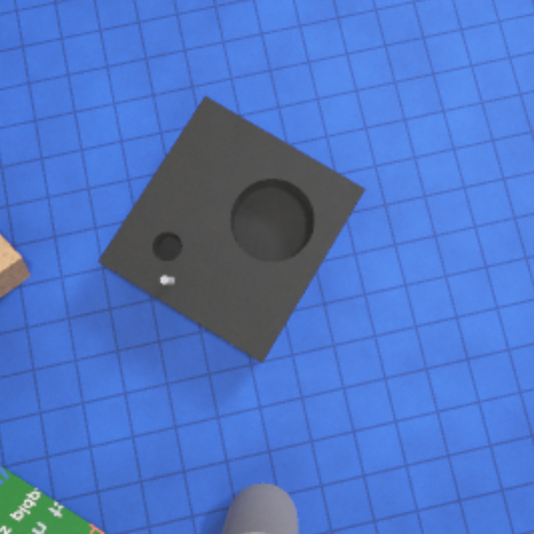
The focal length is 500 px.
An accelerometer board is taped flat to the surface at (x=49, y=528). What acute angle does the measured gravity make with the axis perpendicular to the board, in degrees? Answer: 49
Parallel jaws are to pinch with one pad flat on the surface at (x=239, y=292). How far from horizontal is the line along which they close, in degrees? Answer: 90
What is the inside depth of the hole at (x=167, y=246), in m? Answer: 0.016
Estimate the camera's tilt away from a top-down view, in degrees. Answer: 5
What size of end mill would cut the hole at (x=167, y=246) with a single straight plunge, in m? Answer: 0.018
